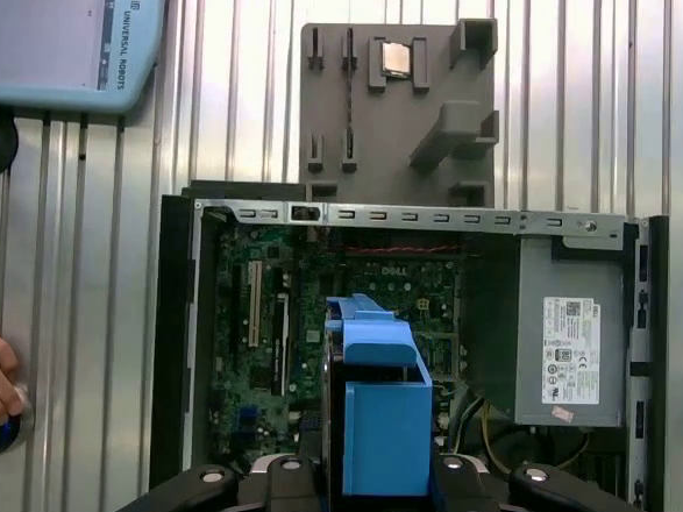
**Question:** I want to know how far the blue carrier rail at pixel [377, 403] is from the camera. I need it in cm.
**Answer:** 11.1 cm.

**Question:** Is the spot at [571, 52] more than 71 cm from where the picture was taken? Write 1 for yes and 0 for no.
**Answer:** 0

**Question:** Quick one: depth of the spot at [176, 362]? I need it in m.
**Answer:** 0.316 m.

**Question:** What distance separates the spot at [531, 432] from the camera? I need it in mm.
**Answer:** 486 mm.

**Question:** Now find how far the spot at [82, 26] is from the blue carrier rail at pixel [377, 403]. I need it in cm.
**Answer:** 52.1 cm.

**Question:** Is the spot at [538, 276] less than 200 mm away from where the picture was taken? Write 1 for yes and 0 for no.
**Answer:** 0

